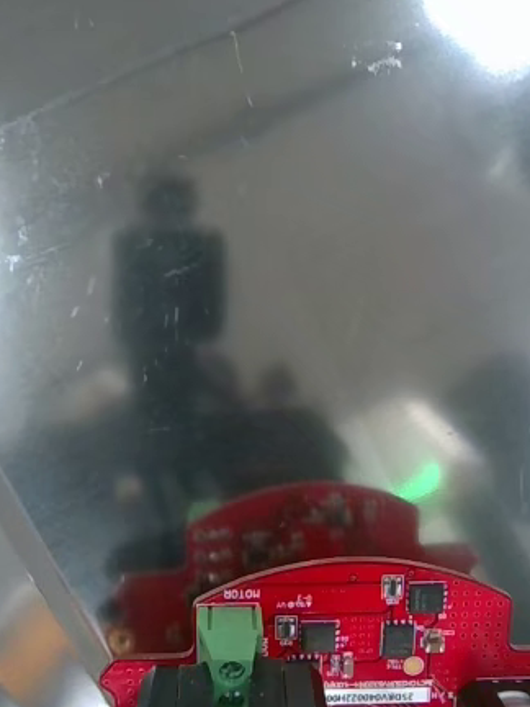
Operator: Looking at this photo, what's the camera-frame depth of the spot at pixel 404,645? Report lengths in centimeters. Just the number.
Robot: 11.4
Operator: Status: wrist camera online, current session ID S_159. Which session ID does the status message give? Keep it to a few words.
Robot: S_159
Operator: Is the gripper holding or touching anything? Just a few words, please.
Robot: Nothing that can be clearly seen
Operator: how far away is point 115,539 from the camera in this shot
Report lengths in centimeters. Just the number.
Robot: 12.0
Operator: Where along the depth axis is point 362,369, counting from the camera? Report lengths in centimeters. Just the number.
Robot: 12.2
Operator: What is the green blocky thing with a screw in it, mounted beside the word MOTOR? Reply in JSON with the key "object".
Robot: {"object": "screw terminal connector"}
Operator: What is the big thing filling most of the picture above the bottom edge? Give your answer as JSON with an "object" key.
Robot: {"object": "shiny, scratched metallic surface"}
